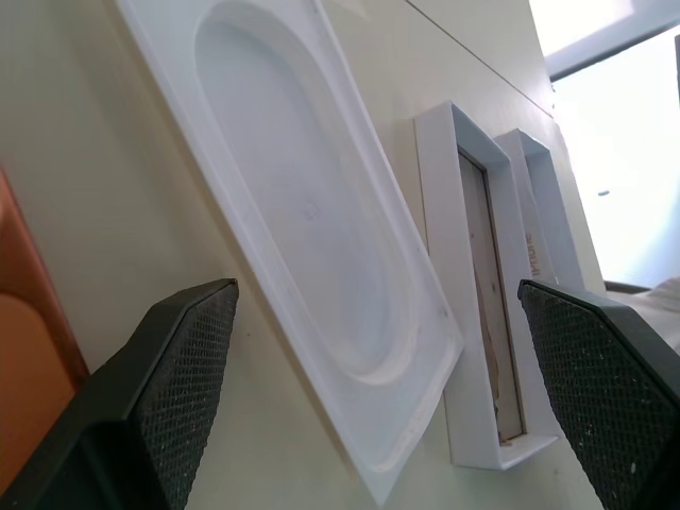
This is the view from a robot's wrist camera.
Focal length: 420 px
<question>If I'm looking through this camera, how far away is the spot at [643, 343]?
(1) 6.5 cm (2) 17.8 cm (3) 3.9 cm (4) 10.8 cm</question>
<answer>1</answer>
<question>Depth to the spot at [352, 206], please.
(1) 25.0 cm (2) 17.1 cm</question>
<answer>2</answer>
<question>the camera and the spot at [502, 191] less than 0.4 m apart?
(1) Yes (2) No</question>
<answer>1</answer>
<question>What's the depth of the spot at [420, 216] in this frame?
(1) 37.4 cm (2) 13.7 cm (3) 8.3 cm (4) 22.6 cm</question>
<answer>4</answer>
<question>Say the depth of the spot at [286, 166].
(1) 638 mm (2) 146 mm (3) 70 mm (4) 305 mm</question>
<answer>2</answer>
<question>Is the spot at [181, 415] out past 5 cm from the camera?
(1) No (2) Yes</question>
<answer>2</answer>
